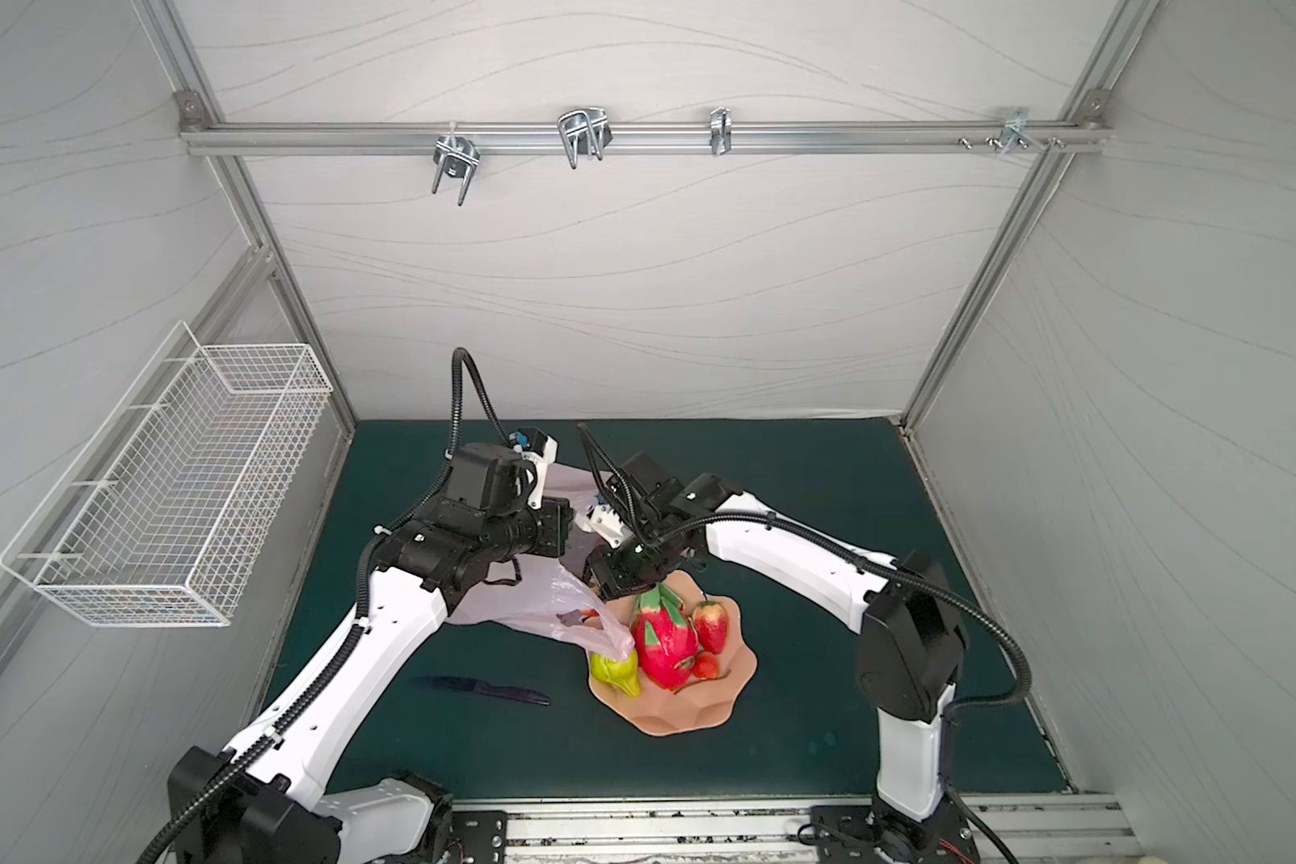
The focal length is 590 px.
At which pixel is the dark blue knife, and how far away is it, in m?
(499, 693), 0.887 m
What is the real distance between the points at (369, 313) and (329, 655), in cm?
78.2
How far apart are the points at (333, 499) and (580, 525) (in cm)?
58.7
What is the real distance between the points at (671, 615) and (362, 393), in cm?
79.2
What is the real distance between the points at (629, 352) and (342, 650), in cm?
83.4
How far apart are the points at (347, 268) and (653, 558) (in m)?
0.73
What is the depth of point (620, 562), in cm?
75.3
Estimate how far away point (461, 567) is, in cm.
53.1
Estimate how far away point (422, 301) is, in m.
1.05
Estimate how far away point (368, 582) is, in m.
0.50
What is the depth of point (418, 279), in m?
1.02
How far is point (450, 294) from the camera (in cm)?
104.8
